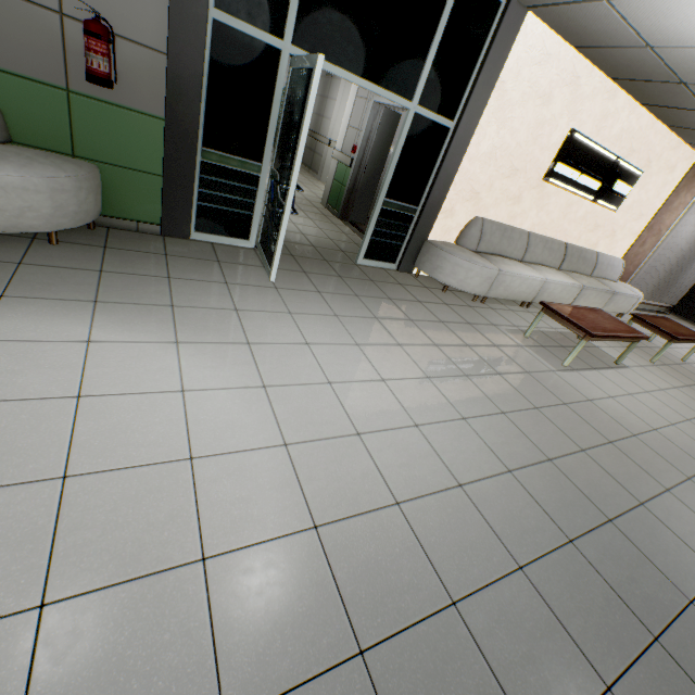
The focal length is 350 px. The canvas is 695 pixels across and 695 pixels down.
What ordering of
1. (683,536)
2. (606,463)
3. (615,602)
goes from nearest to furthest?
(615,602), (683,536), (606,463)

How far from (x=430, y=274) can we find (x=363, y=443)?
146 inches

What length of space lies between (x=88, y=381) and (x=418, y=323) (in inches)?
124

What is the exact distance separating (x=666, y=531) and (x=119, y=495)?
11.2 ft

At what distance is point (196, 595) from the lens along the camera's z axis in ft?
4.28

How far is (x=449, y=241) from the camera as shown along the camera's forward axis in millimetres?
5586

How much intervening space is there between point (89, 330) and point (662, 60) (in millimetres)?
6370

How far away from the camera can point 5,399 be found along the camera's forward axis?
67.1 inches

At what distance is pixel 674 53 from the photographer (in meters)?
3.70

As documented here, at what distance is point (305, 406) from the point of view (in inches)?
91.4

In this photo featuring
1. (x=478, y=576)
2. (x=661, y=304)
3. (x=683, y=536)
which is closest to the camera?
(x=478, y=576)

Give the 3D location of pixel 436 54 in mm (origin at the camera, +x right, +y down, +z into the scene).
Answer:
(1002, -3314, 3936)

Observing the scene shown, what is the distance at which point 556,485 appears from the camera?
2463 mm

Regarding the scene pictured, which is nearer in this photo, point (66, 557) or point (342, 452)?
point (66, 557)

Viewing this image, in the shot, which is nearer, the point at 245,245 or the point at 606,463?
the point at 606,463

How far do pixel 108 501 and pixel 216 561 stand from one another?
534 mm

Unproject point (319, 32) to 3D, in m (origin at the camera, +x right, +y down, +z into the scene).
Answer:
(-0.27, -3.07, 3.39)

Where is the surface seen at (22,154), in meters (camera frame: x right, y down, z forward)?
(-2.51, -1.49, 2.68)

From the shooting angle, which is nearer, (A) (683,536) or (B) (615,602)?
(B) (615,602)

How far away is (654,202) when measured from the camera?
7.29 meters

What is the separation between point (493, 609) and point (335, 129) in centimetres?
1117

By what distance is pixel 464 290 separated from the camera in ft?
17.1

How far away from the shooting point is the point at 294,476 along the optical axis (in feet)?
6.10
